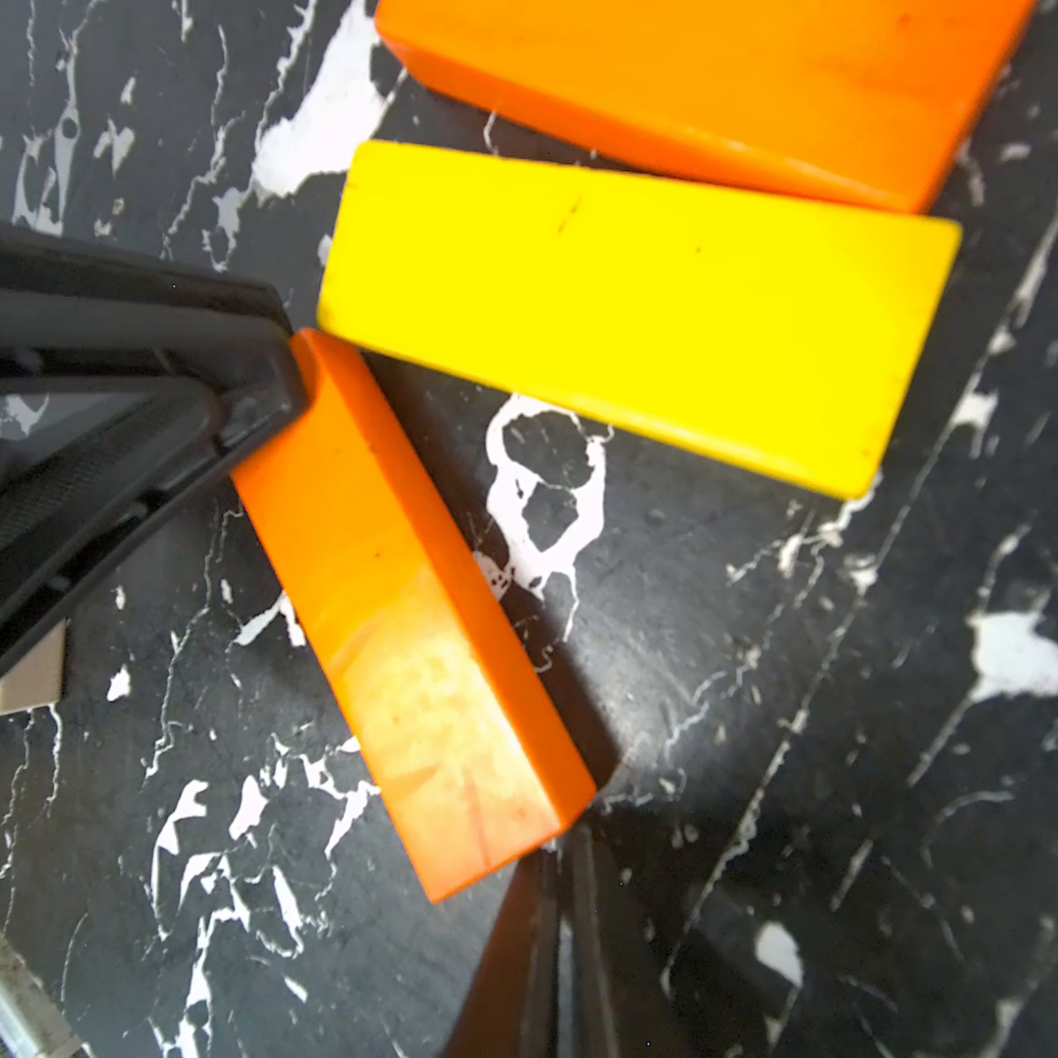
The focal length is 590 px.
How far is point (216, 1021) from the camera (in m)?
0.130
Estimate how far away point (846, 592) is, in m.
0.082
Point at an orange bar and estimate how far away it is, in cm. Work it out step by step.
Pixel: (480, 773)
Edges: (292, 424), (519, 855)
Size in the image = √((519 − 292)² + (855 − 424)²) = 487 px
Real size ≈ 7.4 cm
Depth = focal length × real size / size in the image = 590 × 7.4 / 487 = 9.0 cm
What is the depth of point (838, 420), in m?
0.070
